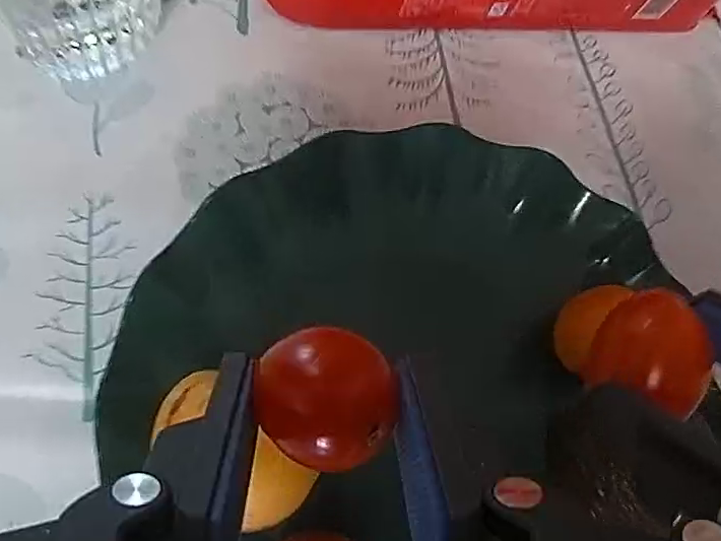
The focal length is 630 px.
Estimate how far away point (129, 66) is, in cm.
29.2
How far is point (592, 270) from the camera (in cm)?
24.6
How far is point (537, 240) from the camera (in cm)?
25.2
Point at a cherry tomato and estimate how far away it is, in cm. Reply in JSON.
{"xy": [321, 392], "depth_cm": 10.8}
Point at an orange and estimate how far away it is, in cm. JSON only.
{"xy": [575, 328], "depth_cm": 21.8}
